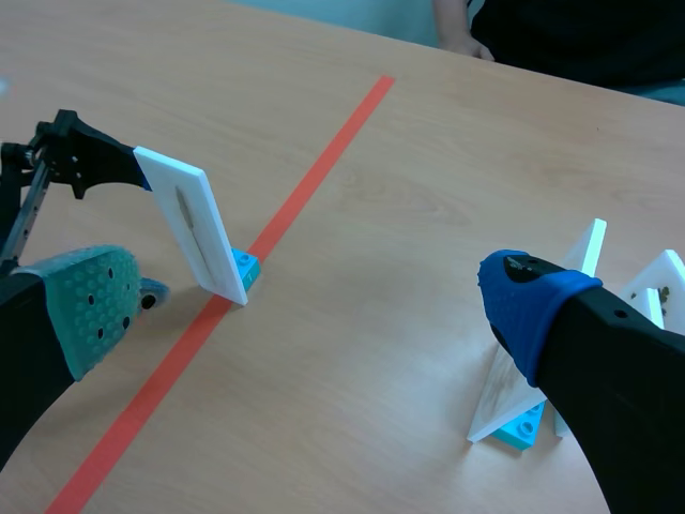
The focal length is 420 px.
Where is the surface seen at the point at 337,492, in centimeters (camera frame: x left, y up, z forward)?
(0.8, -15.9, 27.8)

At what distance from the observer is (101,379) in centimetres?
32.1

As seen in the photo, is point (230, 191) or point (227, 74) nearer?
point (230, 191)

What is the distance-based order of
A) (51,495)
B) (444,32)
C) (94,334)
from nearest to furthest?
(94,334) < (51,495) < (444,32)

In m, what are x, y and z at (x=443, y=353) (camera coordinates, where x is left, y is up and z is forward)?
(-0.075, -0.079, 0.334)

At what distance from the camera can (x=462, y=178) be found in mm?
444

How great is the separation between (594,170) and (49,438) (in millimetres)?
553

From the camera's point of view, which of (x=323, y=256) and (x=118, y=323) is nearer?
(x=118, y=323)

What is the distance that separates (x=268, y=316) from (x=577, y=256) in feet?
0.778

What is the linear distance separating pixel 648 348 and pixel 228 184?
42.1cm

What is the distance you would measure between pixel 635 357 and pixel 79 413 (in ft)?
1.173

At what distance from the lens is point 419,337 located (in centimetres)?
34.2

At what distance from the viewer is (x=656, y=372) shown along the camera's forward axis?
6.4 centimetres

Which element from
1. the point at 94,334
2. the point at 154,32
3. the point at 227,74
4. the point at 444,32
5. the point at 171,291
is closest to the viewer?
the point at 94,334

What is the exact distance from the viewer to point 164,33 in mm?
616

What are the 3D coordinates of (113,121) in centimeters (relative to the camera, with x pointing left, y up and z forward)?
(28.4, 16.1, 50.1)

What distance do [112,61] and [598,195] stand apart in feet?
2.098

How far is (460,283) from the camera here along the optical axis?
37.1 cm

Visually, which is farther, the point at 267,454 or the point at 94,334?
the point at 267,454

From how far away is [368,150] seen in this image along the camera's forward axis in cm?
46.8

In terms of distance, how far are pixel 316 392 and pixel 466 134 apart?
1.102 ft

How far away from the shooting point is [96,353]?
0.097 metres

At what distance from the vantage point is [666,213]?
417 millimetres
